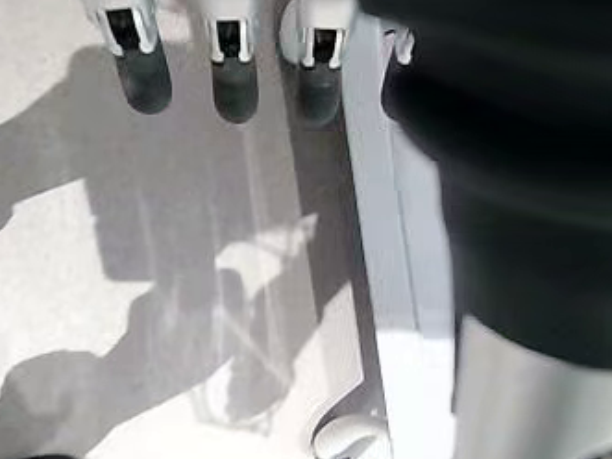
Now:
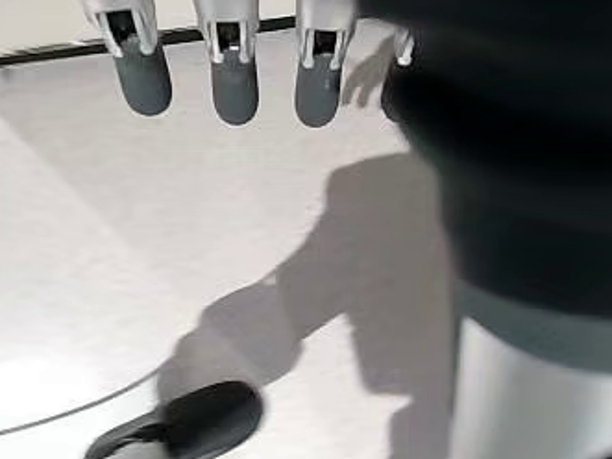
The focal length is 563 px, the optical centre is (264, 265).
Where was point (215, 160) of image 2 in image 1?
out of view
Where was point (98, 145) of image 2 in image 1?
out of view
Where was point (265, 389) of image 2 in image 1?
out of view
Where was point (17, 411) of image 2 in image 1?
out of view
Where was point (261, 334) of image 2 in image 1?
out of view
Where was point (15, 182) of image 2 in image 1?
out of view
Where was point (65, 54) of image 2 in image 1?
out of view
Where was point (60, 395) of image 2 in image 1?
out of view
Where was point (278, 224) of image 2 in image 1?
out of view
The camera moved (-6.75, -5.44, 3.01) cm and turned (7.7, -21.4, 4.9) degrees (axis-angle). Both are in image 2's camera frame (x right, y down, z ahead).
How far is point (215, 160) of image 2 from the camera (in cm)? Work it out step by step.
Same point in image 1: out of view, so can't triangulate
Depth by eye ≈ 67.1 cm
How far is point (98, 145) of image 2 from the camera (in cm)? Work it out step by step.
Same point in image 1: out of view, so can't triangulate
Depth by eye ≈ 65.3 cm
